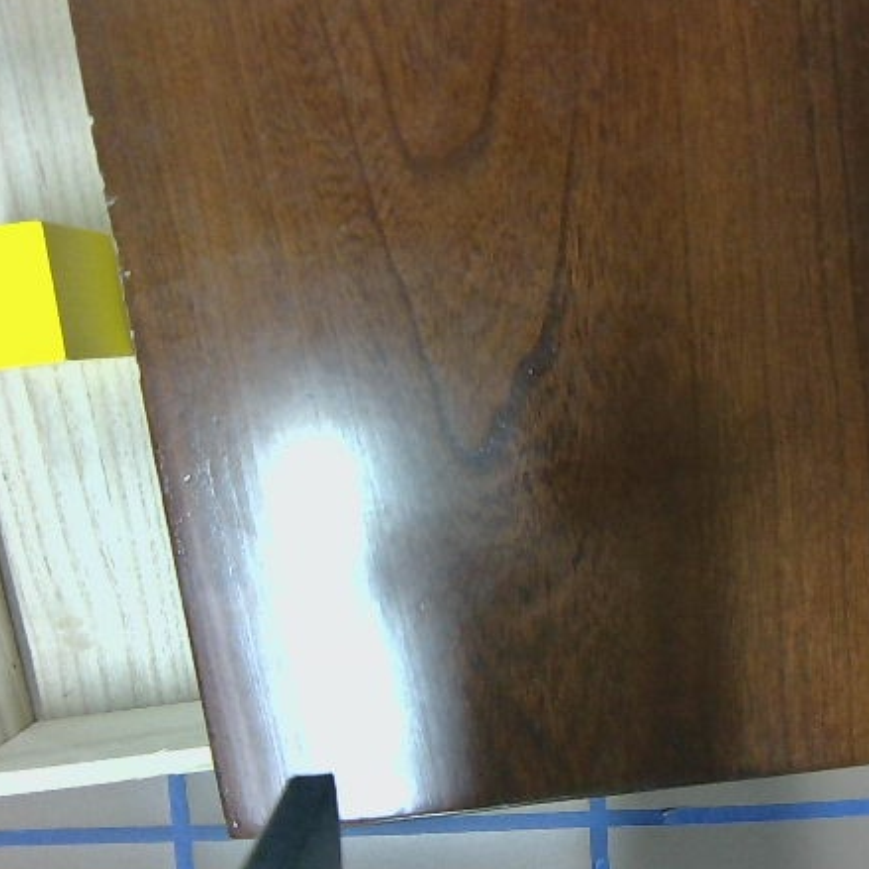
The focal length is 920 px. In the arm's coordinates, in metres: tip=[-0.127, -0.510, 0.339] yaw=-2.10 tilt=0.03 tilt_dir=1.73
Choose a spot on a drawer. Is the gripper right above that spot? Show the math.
Drawer: at (44, 675)
Spot straight below the gripper: (578, 567)
Error right in the image ~ -0.262 m
Error up in the image ~ -0.083 m
Image right, in the arm's axes = (cos(yaw), sin(yaw)) = (cos(-2.10), sin(-2.10)) = (-0.505, -0.863)
Image up, in the arm's axes = (-sin(yaw), cos(yaw)) = (0.863, -0.505)
Move = error right * image right + error up * image up = -0.262 * (-0.505, -0.863) + (-0.083) * (0.863, -0.505) = (0.061, 0.268) m
New position = tip + move = (-0.127, -0.510) + (0.061, 0.268) = (-0.066, -0.242) m
Distance to move = sqrt(0.061**2 + 0.268**2) = 0.275 m
Lined up (within 0.02 m)? 0.275 >= 0.02, so no
